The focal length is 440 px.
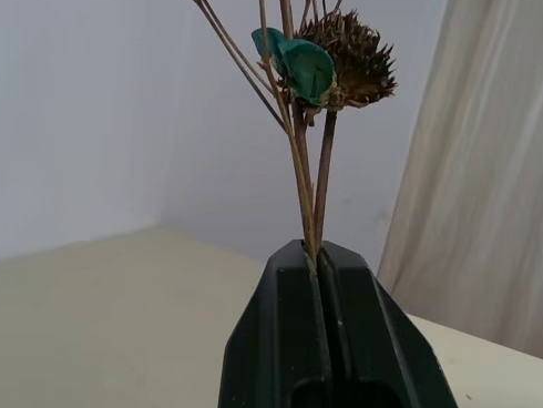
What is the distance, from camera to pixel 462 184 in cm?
109.1

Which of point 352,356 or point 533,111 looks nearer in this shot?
point 352,356

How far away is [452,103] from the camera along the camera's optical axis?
108.7 cm

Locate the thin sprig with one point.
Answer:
(301, 135)

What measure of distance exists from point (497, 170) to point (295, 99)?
3.581 ft

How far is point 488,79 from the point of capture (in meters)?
1.047

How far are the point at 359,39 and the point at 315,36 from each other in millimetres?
11

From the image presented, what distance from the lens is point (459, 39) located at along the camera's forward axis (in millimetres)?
1070

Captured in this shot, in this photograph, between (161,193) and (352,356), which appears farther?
(161,193)

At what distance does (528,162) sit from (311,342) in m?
1.136

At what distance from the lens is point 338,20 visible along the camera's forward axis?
10.6 cm

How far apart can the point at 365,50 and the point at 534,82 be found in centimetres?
109.8

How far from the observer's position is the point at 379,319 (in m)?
0.068

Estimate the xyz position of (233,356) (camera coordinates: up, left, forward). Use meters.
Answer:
(-0.023, 0.006, 0.064)

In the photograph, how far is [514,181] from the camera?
104.0cm

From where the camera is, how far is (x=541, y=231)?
102.2 cm

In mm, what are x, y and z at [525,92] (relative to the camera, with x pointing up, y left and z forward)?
(257, -586, 1016)
